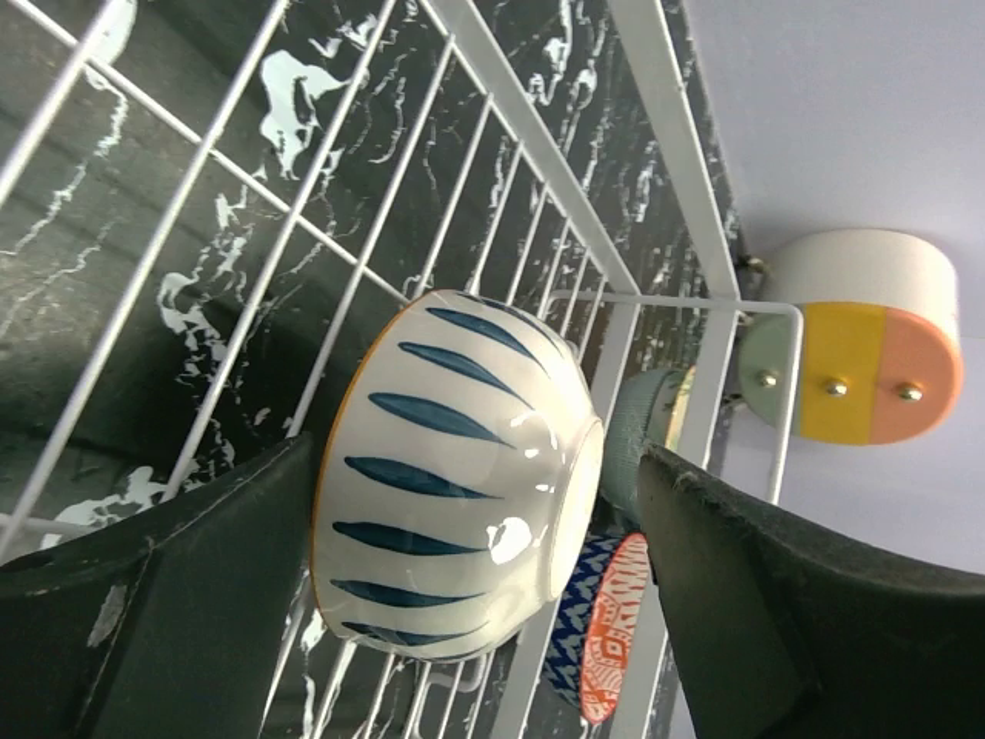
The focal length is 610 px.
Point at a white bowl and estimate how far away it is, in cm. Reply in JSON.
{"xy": [459, 484], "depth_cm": 13.3}
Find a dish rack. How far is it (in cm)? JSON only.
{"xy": [470, 45], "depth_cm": 19.8}
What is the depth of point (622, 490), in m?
0.395
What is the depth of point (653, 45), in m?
0.182
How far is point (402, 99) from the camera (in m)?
0.242
